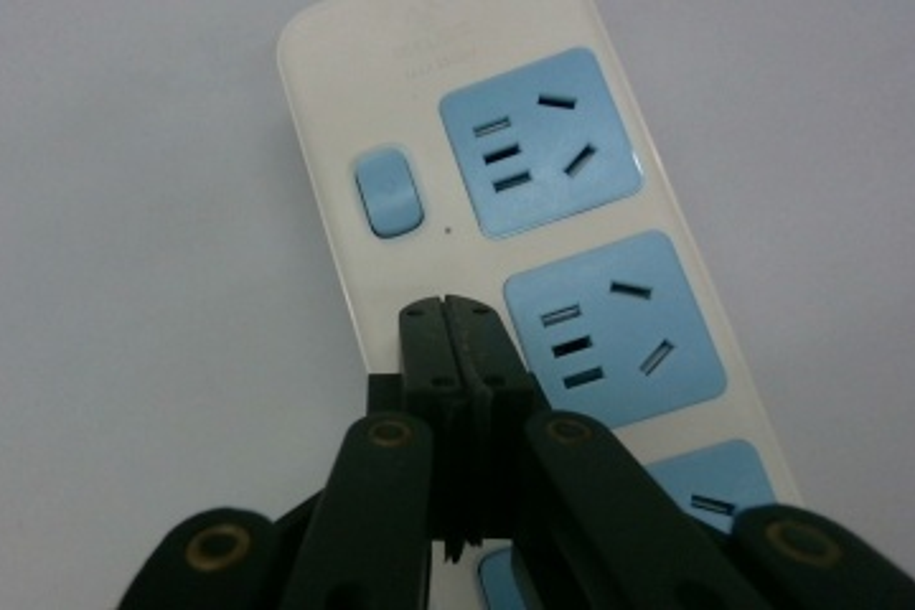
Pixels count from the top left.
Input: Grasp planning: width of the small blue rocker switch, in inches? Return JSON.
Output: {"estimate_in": 0.4}
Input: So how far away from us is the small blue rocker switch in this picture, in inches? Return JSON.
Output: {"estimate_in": 4.6}
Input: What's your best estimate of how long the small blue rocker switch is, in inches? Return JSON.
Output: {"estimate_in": 0.7}
